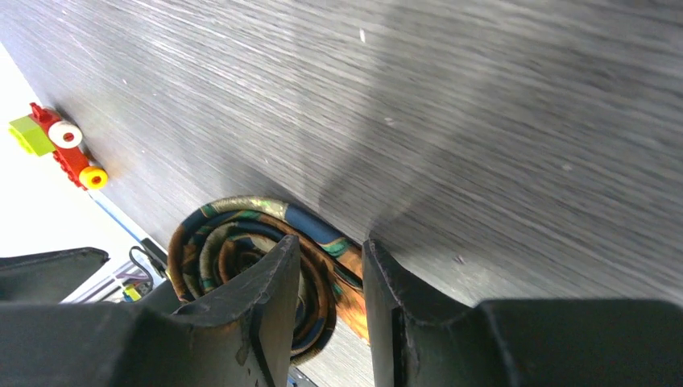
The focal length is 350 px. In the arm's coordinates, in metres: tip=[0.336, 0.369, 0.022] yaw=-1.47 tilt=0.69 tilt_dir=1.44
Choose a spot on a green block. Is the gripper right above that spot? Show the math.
Green block: at (29, 135)
Going straight down, the gripper lands at: (344, 227)
Error right in the picture ~ -0.374 m
Error up in the picture ~ -0.077 m, ignoring height (the point only appears above the landing spot because of the viewpoint)
Picture right, in the arm's axes = (cos(yaw), sin(yaw)) = (cos(-1.47), sin(-1.47)) = (0.101, -0.995)
Picture up, in the arm's axes = (-sin(yaw), cos(yaw)) = (0.995, 0.101)
Move = error right * picture right + error up * picture up = -0.374 * (0.101, -0.995) + (-0.077) * (0.995, 0.101) = (-0.114, 0.364) m
New position = tip + move = (0.336, 0.369) + (-0.114, 0.364) = (0.222, 0.733) m
Length of the move = sqrt((-0.114)**2 + 0.364**2) = 0.381 m
Lined up (within 0.02 m)? 0.381 >= 0.02, so no
